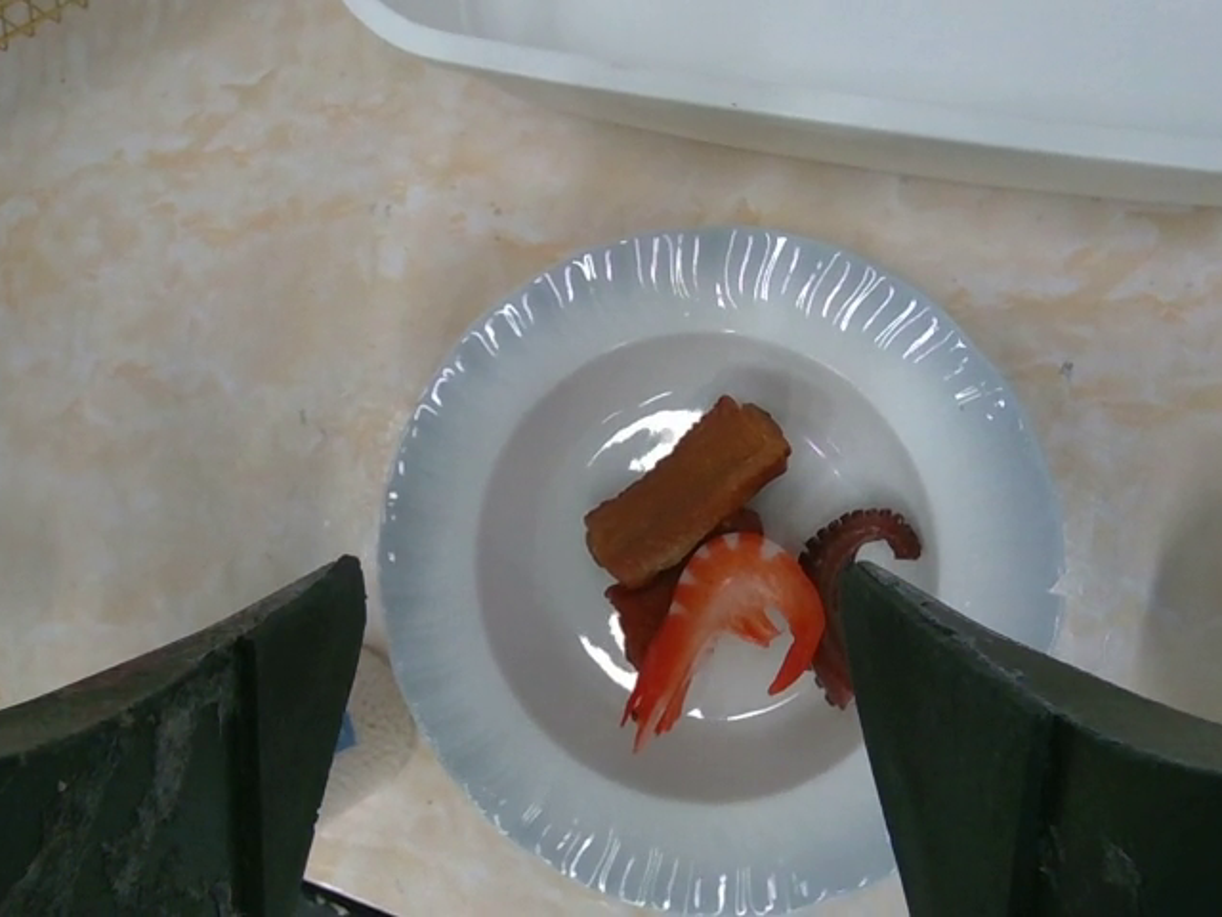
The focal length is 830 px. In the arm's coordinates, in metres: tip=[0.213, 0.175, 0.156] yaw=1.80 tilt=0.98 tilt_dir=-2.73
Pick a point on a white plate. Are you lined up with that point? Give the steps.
White plate: pixel (724, 822)
Going straight down, the gripper lands at: (695, 563)
Offset right in the image: about 0.008 m
Offset up in the image: about -0.079 m
Image right, in the arm's axes = (cos(yaw), sin(yaw)) = (cos(1.80), sin(1.80)) = (-0.227, 0.974)
Image up, in the arm's axes = (-sin(yaw), cos(yaw)) = (-0.974, -0.227)
Move = offset right * image right + offset up * image up = 0.008 * (-0.227, 0.974) + (-0.079) * (-0.974, -0.227) = (0.075, 0.026) m
New position = tip + move = (0.213, 0.175) + (0.075, 0.026) = (0.288, 0.201) m
Distance to move = sqrt(0.075^2 + 0.026^2) = 0.079 m
Lined up (within 0.02 m)? 0.079 >= 0.02, so no
